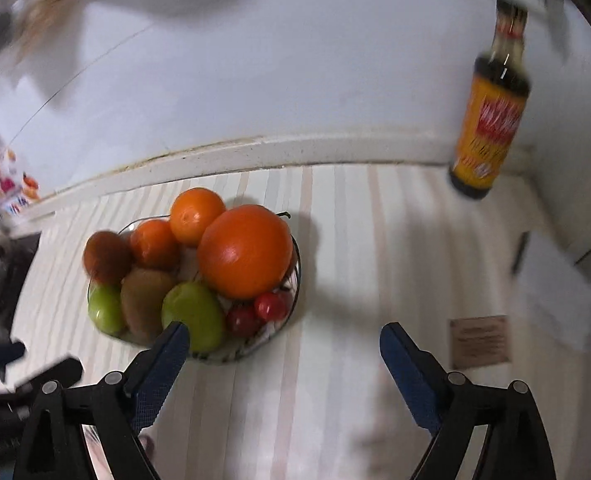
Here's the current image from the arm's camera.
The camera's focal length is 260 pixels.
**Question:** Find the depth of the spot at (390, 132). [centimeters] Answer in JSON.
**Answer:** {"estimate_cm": 26.8}

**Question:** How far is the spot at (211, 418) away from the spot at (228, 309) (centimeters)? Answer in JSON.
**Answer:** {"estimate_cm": 10.7}

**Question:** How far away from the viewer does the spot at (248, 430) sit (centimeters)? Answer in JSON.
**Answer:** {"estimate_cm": 17.0}

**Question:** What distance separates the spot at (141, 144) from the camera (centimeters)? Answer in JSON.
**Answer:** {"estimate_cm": 29.7}

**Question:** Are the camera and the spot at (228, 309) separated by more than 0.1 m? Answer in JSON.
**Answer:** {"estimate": true}

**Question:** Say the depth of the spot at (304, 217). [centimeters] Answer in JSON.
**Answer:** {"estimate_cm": 27.2}

